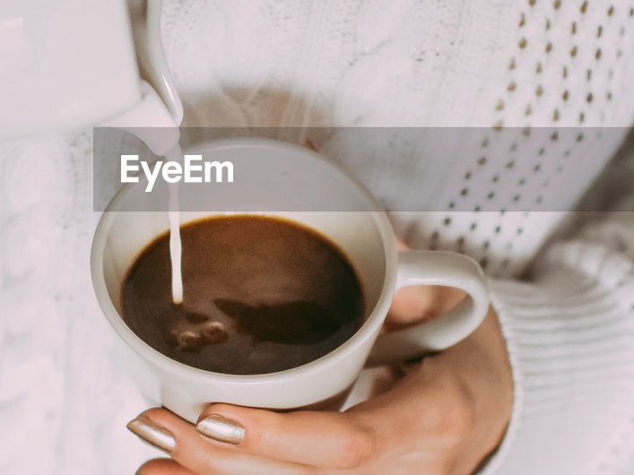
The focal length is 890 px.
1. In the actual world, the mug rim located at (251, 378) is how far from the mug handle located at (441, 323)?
7.8 centimetres
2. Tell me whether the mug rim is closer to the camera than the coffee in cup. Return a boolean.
true
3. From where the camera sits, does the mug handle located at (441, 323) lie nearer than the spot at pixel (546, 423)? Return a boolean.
true
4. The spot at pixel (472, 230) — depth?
36.5 centimetres
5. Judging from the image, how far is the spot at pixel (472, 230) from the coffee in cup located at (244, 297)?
11.3 centimetres
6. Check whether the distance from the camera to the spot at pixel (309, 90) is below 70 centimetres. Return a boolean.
true
